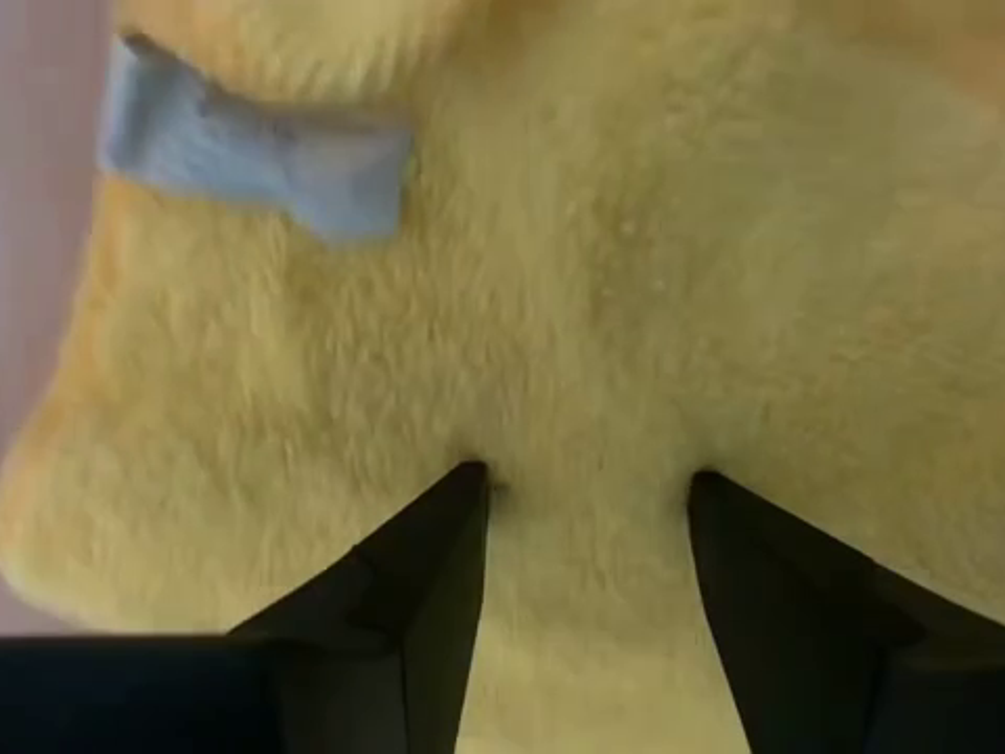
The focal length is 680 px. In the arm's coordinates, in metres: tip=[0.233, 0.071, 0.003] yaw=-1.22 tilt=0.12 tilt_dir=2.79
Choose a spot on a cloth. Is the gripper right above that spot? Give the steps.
Cloth: pixel (195, 143)
Spot straight below the gripper: (593, 485)
Error right in the picture ≈ -0.060 m
Error up in the picture ≈ 0.052 m
Picture right, in the arm's axes = (cos(yaw), sin(yaw)) = (cos(-1.22), sin(-1.22)) = (0.344, -0.939)
Picture up, in the arm's axes = (-sin(yaw), cos(yaw)) = (0.939, 0.344)
Move = error right · picture right + error up · picture up = -0.060 · (0.344, -0.939) + 0.052 · (0.939, 0.344) = (0.028, 0.074) m
New position = tip + move = (0.233, 0.071) + (0.028, 0.074) = (0.261, 0.145) m
Distance to move = √(0.028² + 0.074²) = 0.079 m
Lined up (within 0.02 m)? 0.079 ≥ 0.02, so no
